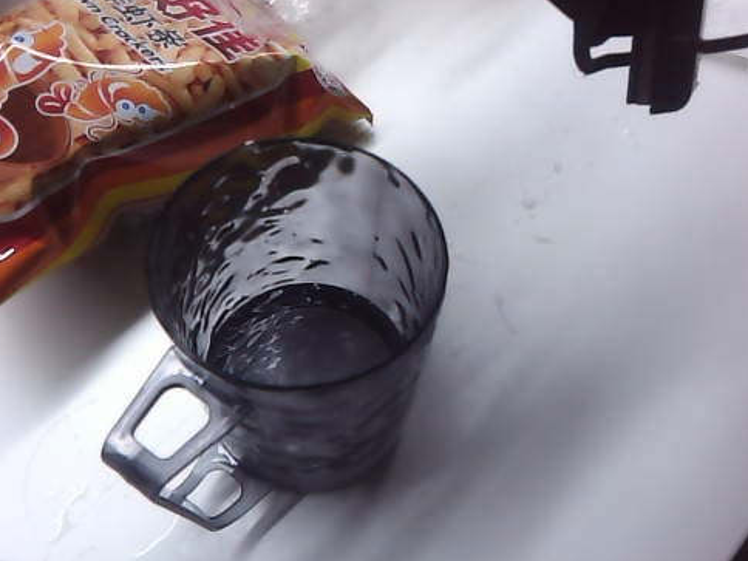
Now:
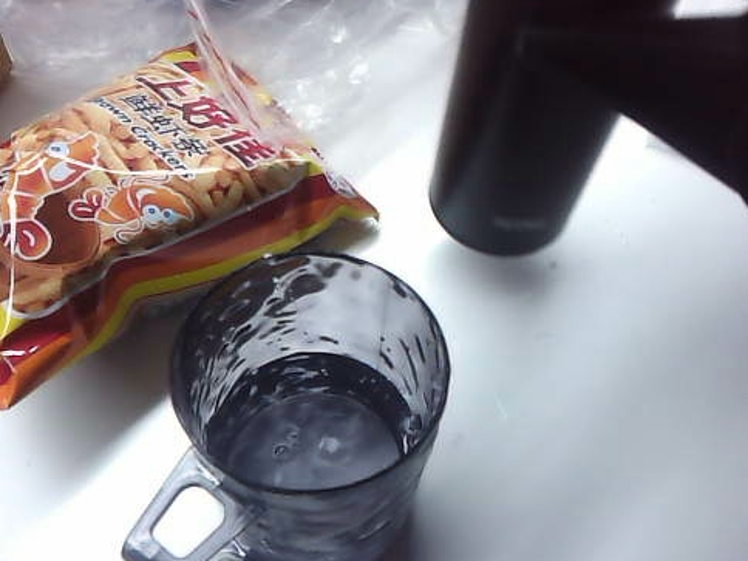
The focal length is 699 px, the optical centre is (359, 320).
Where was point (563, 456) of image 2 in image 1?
[564, 364]
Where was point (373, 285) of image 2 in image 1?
[365, 176]
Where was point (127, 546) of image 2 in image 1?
[107, 447]
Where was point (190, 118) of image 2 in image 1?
[166, 8]
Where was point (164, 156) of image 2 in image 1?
[138, 48]
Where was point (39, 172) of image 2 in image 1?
[2, 64]
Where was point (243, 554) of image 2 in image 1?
[235, 462]
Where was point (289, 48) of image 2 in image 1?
out of view
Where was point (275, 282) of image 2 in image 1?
[260, 174]
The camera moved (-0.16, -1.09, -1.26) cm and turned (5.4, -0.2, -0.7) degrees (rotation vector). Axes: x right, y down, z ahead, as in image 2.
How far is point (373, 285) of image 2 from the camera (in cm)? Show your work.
In image 1: (365, 176)
Lens distortion: small
With the camera's turn undone = (365, 176) rotated by (-5.4, 0.2, 0.7) degrees = (369, 244)
Shift in y = 244 - 285 = -41 px
Pixels from centre = 244 - 320 = -76 px
Depth = (focal length · move down - pixels from centre · move ahead) / shift = (699 · (-1.09) - (-76) · (-1.26)) / (-41) = (-761.91 - 95.76) / (-41) = -857.67 / (-41) = 20.9 cm
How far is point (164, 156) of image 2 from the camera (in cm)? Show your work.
In image 1: (138, 48)
Lens distortion: small
With the camera's turn undone = (138, 48) rotated by (-5.4, 0.2, 0.7) degrees = (150, 119)
Shift in y = 119 - 156 = -37 px
Pixels from centre = 119 - 320 = -201 px
Depth = (focal length · move down - pixels from centre · move ahead) / shift = (699 · (-1.09) - (-201) · (-1.26)) / (-37) = (-761.91 - 253.26) / (-37) = -1015.17 / (-37) = 27.4 cm
